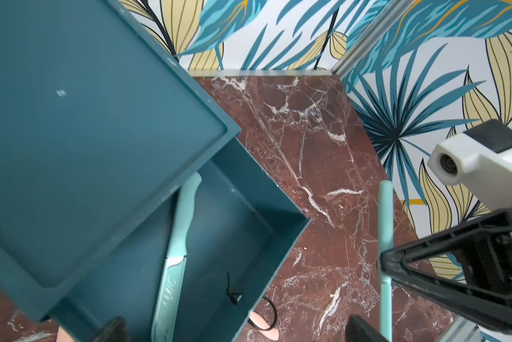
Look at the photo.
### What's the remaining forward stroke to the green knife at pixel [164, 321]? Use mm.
~65mm

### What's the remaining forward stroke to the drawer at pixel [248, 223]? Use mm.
~152mm

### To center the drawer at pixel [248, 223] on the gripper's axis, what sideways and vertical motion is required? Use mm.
15mm right, 50mm down

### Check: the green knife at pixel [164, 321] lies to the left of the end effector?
yep

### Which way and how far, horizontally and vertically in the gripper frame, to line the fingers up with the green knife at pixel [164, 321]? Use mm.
61mm left, 88mm down

